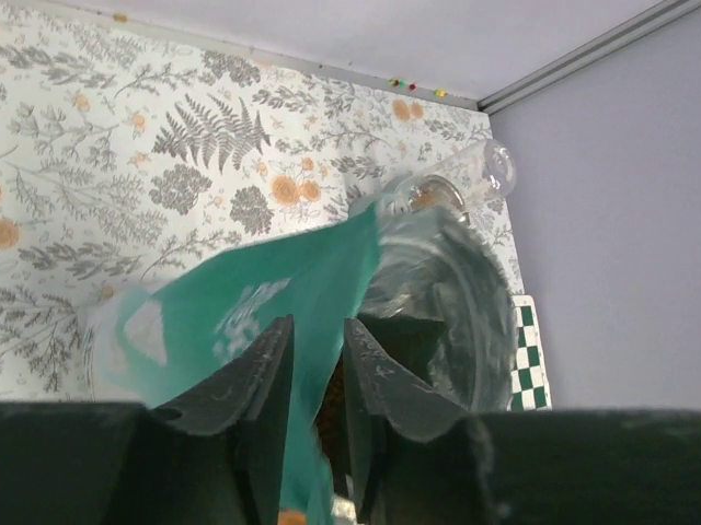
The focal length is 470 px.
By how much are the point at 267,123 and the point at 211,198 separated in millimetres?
142

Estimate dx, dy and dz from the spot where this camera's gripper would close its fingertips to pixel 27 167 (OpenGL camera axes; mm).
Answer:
(-297, 111, -281)

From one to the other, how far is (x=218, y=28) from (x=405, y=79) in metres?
0.35

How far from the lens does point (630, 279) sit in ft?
2.66

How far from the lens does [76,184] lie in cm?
45.5

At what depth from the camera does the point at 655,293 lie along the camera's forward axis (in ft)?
2.57

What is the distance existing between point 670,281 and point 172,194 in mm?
756

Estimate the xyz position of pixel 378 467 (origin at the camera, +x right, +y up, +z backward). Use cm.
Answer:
(0.5, -3.4, -7.7)

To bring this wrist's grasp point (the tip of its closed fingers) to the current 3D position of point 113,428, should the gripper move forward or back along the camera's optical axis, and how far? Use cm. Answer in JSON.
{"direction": "back", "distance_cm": 11.3}

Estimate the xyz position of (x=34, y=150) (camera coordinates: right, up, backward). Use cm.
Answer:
(-30.6, 10.9, -43.6)

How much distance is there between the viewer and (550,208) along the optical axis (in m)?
0.91

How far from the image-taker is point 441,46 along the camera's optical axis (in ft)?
2.42

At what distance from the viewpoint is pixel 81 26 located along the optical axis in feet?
1.60

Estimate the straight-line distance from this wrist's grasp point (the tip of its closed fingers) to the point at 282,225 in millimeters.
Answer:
462

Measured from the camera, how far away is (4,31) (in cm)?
44.0

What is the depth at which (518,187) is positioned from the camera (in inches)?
37.58

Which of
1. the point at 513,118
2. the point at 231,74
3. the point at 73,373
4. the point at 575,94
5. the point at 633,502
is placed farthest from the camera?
the point at 513,118

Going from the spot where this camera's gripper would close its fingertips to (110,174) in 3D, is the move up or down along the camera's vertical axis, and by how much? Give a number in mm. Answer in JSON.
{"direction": "up", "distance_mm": 113}

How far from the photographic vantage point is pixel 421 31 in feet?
2.25

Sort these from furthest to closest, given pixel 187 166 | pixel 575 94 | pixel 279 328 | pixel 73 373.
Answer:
pixel 575 94 → pixel 187 166 → pixel 73 373 → pixel 279 328

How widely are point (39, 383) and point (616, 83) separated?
923mm

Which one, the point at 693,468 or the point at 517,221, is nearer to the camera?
the point at 693,468

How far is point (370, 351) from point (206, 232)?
0.46 m

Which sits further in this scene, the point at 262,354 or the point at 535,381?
the point at 535,381

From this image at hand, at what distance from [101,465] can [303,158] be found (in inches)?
24.87

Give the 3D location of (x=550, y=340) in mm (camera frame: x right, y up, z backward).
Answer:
(383, -151, -924)

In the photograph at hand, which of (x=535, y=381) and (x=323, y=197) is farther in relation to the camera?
(x=535, y=381)
